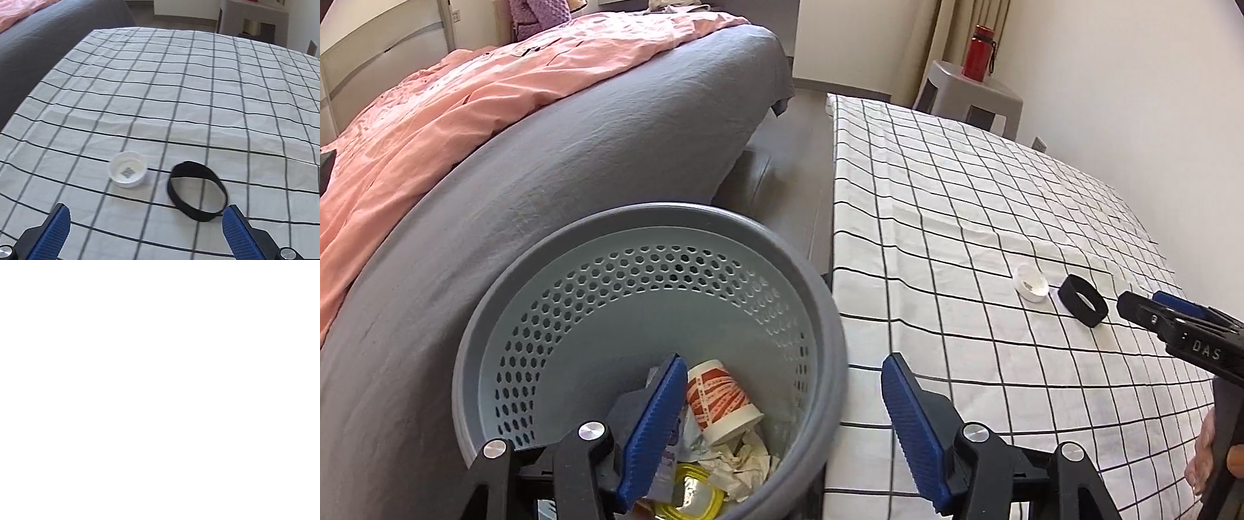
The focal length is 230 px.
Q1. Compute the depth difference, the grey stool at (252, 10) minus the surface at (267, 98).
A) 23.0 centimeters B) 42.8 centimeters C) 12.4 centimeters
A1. B

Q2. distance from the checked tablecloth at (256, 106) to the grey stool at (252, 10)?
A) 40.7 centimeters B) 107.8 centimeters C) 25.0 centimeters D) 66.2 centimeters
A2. D

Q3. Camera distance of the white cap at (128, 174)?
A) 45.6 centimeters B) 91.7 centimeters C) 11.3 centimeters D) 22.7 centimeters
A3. D

